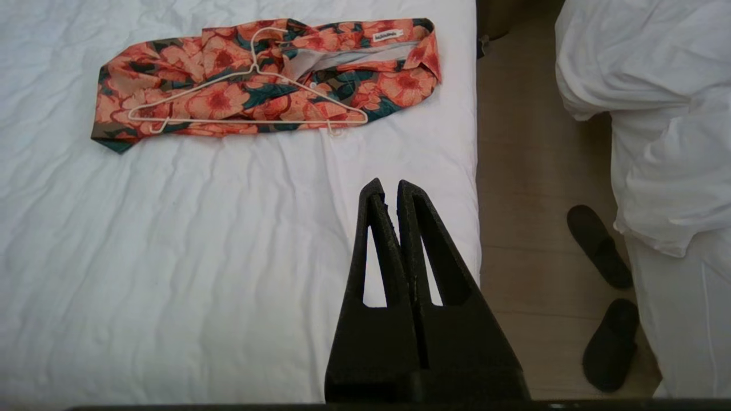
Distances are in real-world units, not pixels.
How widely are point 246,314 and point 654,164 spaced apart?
29.87 inches

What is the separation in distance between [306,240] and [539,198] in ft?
2.959

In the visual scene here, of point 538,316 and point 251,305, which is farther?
point 538,316

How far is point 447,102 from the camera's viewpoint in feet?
2.153

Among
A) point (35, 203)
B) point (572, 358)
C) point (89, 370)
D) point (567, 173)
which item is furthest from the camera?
point (567, 173)

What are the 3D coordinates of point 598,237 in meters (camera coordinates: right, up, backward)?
(0.682, -0.091, -1.078)

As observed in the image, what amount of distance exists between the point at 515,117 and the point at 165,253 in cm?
120.0

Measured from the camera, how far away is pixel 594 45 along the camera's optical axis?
0.928 m

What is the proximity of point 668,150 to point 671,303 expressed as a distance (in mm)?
293

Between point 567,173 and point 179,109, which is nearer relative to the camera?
point 179,109

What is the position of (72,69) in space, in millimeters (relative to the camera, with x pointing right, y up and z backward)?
(-560, 262, -695)

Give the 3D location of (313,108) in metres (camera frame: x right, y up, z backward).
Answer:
(-0.089, 0.164, -0.613)

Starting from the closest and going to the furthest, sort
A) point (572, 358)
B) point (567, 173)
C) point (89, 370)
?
point (89, 370), point (572, 358), point (567, 173)

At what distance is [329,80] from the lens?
25.11 inches

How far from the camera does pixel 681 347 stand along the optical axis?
0.671 metres

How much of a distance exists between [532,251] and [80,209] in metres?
1.088

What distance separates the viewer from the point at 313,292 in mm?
508

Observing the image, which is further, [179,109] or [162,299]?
[179,109]

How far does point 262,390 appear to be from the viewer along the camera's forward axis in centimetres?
45.7

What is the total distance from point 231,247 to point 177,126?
23.6 cm

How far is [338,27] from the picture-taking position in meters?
0.684

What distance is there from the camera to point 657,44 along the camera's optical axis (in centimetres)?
75.5

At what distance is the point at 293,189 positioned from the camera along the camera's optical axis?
572mm
